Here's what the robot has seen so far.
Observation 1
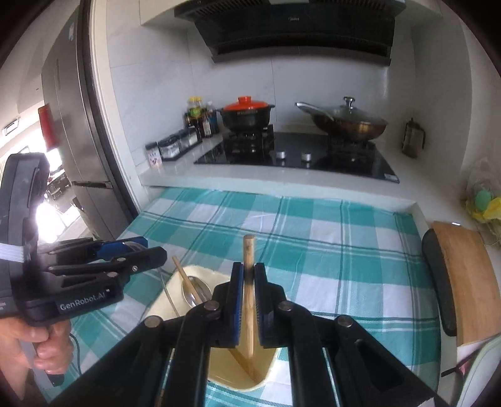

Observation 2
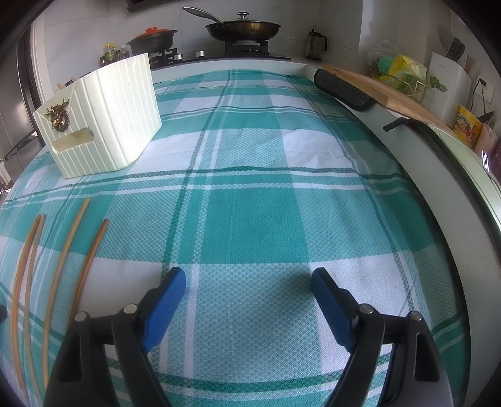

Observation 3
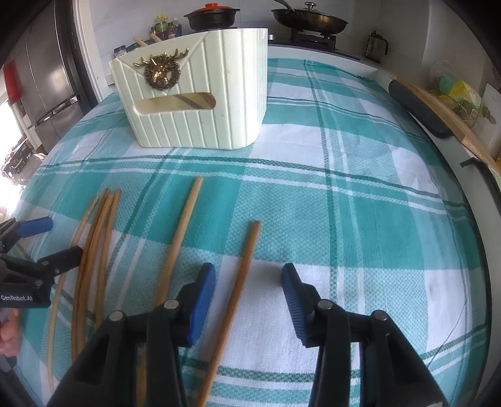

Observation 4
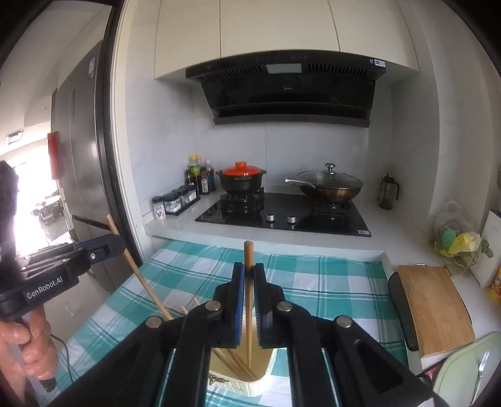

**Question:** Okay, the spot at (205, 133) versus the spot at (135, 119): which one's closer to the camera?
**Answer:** spot at (135, 119)

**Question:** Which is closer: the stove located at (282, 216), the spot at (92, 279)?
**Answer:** stove located at (282, 216)

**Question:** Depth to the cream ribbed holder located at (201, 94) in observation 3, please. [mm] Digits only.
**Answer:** 146

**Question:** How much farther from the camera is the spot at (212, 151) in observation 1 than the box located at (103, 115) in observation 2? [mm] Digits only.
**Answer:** 658

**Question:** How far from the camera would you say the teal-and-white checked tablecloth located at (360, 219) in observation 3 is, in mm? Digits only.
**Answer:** 144

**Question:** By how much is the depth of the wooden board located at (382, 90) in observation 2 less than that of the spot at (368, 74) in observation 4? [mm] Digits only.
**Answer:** 343

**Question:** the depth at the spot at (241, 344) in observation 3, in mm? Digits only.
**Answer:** 99

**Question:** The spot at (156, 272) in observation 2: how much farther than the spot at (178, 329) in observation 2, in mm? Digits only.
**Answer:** 23

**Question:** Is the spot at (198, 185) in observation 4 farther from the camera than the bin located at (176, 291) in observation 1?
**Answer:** yep

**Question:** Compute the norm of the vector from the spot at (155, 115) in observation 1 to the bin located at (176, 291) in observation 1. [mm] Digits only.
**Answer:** 841

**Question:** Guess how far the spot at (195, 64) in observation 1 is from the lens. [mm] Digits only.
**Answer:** 846

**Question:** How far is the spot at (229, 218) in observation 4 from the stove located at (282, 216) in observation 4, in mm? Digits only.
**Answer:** 233

